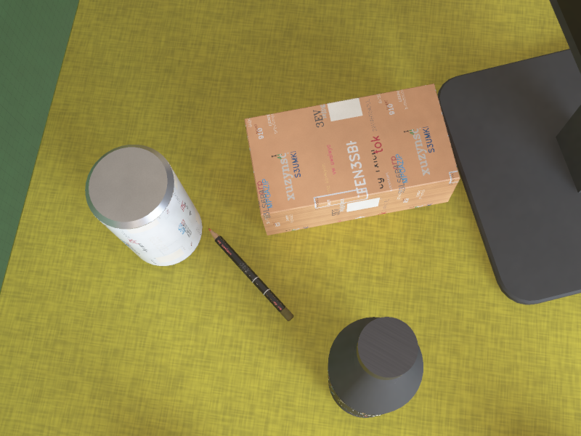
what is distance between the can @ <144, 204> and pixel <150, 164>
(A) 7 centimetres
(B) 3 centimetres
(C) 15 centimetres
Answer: B
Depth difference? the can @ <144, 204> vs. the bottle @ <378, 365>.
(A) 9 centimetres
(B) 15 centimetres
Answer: B
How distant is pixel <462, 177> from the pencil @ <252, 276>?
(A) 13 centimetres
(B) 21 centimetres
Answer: B
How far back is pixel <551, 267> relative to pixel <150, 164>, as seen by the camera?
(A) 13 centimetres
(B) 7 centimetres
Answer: B
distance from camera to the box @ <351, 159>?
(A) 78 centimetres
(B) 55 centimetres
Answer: B
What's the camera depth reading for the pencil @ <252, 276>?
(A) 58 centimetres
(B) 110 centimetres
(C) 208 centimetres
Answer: A
